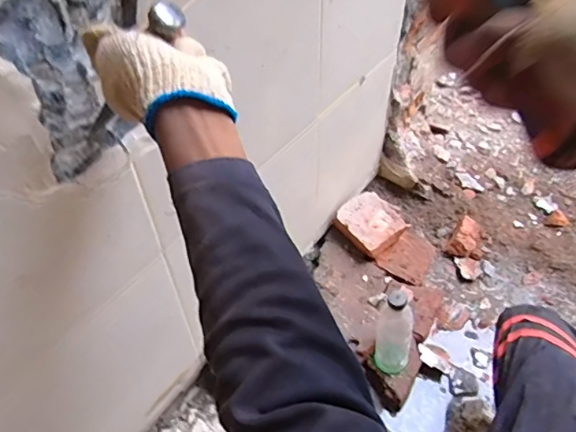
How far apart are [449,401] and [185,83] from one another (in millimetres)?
746

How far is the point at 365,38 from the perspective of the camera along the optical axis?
0.87 metres

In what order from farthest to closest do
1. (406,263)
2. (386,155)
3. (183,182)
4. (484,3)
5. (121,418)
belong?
1. (386,155)
2. (406,263)
3. (121,418)
4. (183,182)
5. (484,3)

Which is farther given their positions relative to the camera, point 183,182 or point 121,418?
point 121,418

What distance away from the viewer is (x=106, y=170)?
0.49m

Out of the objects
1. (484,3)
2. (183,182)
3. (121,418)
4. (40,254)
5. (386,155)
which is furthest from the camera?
(386,155)

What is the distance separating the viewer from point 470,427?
2.682 feet

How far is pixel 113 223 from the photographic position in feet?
1.69

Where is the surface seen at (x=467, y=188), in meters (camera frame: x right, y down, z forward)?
(0.412, -0.064, 1.113)

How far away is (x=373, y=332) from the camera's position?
0.83 metres

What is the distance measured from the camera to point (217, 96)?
1.118 feet

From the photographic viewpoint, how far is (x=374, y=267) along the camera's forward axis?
0.98m

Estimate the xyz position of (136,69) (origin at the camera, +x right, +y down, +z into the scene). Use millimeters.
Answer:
(-99, -96, 334)

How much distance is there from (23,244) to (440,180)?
88.8 centimetres

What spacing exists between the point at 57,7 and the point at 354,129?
680 mm

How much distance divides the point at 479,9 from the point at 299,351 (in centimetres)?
20.7

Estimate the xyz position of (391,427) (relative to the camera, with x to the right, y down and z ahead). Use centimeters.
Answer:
(17.5, 35.8, 83.1)

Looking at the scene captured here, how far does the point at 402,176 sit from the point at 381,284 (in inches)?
11.02

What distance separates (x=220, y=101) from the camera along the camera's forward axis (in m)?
0.34

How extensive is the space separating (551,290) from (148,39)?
0.93 metres

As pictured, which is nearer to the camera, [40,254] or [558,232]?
[40,254]

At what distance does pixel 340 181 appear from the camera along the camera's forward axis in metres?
1.03

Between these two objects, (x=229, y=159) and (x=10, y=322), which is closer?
(x=229, y=159)
